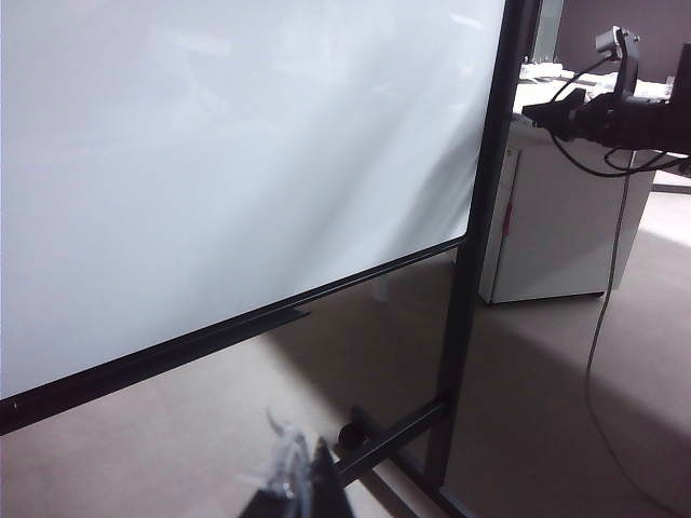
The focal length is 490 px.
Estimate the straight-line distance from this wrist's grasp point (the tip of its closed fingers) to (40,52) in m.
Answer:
0.355

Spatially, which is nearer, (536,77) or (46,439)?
(46,439)

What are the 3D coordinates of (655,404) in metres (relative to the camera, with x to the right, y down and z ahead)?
(0.844, 0.404, 1.380)

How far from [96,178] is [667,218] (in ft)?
9.447

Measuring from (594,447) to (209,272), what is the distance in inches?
45.58

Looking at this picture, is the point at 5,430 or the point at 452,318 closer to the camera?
the point at 5,430

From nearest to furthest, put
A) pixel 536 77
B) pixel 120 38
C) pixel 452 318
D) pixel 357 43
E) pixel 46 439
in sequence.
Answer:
pixel 120 38 → pixel 357 43 → pixel 452 318 → pixel 46 439 → pixel 536 77

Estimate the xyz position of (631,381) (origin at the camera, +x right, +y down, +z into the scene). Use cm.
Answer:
(81.9, 36.0, 146.1)

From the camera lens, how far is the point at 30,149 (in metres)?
0.348

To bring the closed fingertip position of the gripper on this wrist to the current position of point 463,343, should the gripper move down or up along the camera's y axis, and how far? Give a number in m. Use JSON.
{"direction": "down", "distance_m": 0.108}

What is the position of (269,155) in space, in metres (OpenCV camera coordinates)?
(-0.082, -0.100, 0.470)

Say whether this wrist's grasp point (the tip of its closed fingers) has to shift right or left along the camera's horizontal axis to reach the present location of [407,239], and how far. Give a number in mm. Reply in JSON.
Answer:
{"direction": "right", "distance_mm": 80}

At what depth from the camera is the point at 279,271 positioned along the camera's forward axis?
0.532 meters

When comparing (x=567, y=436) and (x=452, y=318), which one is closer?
(x=452, y=318)

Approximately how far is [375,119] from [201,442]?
39.27 inches

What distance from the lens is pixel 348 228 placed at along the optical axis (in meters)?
0.573

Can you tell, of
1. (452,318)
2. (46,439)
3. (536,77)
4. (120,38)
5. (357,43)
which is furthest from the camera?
(536,77)

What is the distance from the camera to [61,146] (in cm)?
35.9

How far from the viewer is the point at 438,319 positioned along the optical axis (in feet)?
5.654

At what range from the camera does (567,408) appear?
1.353 meters

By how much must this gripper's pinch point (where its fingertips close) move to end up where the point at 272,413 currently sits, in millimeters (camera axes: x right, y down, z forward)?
(-210, 373, 1217)

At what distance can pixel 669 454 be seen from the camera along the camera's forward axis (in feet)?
4.003

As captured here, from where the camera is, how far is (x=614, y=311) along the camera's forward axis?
1796 millimetres

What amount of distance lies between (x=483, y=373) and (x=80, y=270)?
4.185 feet

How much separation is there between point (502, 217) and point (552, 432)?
0.668 meters

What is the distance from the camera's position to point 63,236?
38.5cm

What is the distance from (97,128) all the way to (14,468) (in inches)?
44.20
